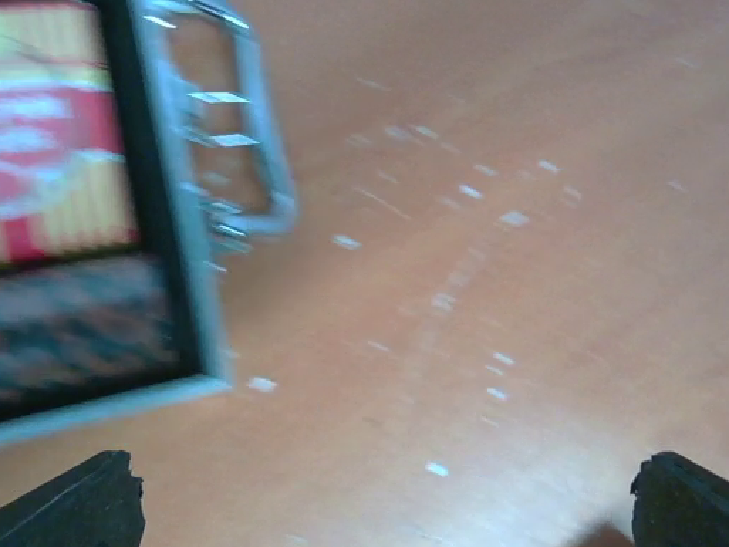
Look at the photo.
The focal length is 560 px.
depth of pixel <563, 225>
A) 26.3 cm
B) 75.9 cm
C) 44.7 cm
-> A)
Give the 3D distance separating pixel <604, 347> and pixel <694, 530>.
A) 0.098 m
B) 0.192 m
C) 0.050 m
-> B)
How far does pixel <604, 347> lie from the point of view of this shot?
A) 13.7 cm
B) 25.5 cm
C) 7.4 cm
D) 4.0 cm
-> B)
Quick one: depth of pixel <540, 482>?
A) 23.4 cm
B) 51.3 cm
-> A)
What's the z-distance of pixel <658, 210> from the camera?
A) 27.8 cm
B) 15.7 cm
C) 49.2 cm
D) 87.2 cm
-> A)
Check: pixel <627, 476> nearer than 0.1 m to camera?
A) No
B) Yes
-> A)
